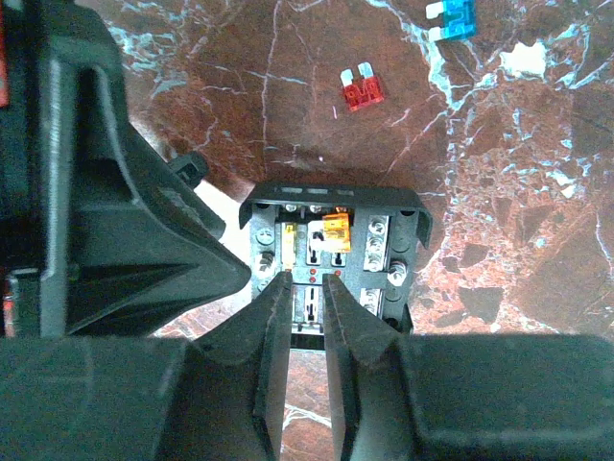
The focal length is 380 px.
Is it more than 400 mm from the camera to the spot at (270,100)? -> No.
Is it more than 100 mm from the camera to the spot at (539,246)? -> Yes.
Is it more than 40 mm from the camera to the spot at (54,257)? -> Yes.
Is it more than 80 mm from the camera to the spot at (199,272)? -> Yes.
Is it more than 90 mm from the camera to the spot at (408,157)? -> Yes.
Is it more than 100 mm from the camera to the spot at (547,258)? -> Yes.
